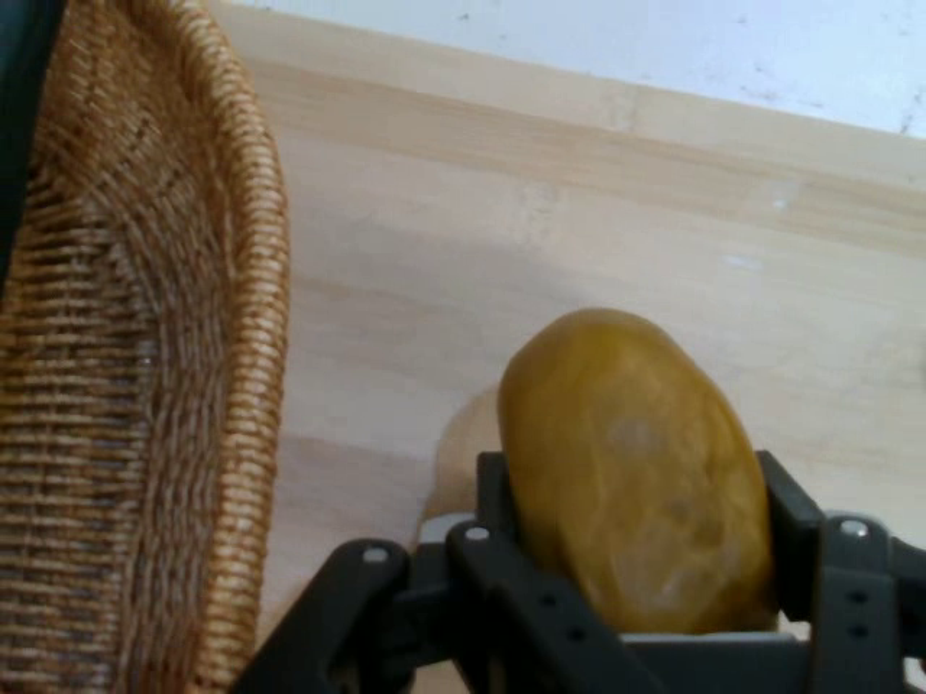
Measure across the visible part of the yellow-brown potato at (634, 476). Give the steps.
Physical size ≈ 4.5 cm
Endpoints: (516, 502), (753, 452)
Size in the image = √((753 − 516)² + (502 − 452)²) = 242 px
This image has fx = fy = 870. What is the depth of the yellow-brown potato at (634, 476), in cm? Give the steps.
Depth = focal length × physical size ÷ size in the image = 870 × 4.5 ÷ 242 = 16.2 cm
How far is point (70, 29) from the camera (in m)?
0.25
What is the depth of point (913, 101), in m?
0.32
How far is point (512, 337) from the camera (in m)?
0.26
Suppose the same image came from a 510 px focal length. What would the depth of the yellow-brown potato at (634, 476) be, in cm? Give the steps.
Depth = focal length × physical size ÷ size in the image = 510 × 4.5 ÷ 242 = 9.5 cm
